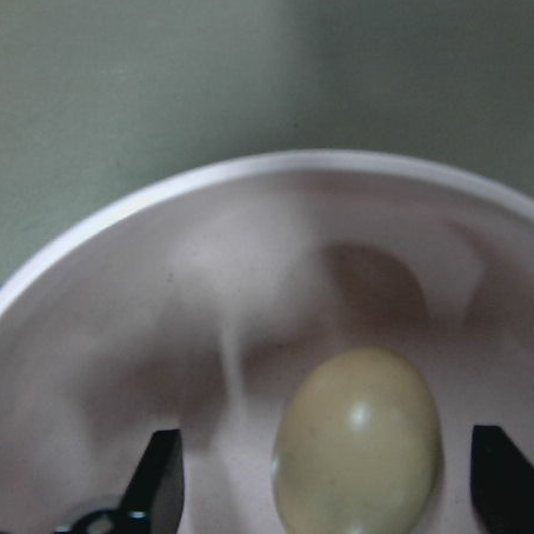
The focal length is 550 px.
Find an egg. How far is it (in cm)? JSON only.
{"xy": [356, 451], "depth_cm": 13.0}
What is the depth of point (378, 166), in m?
0.09
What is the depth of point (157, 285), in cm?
13.8
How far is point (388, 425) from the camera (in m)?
0.13
